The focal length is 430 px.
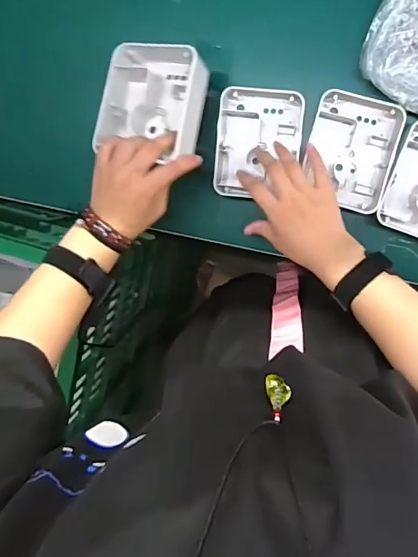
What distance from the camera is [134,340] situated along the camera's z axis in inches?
33.32

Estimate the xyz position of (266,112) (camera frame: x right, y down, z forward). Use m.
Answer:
(0.074, -0.210, 0.491)

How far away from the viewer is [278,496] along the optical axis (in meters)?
0.228

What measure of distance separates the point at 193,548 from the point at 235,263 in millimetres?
1042

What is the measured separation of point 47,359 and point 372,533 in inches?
11.54

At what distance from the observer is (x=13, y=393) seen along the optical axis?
35.3cm

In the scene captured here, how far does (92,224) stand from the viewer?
1.445 feet

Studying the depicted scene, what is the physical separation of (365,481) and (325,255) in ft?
0.747

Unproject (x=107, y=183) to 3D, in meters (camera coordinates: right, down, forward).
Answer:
(-0.098, -0.102, 0.430)

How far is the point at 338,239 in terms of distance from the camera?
408 mm

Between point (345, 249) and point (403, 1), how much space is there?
0.892 ft

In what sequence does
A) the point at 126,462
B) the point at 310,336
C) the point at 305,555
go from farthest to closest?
the point at 310,336 > the point at 126,462 > the point at 305,555

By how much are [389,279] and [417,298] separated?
0.030 meters

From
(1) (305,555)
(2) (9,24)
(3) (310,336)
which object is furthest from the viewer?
(2) (9,24)

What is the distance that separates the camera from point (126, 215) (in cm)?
43.4

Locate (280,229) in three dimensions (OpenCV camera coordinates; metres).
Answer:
(0.078, -0.058, 0.434)

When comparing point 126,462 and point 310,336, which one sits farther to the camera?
point 310,336

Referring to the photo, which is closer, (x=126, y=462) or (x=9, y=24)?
(x=126, y=462)

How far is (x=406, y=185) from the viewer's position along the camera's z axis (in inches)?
18.86

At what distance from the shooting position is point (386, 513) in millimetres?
214

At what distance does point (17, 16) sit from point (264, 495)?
672mm

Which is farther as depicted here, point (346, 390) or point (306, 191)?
point (306, 191)

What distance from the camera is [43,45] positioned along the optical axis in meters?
0.627
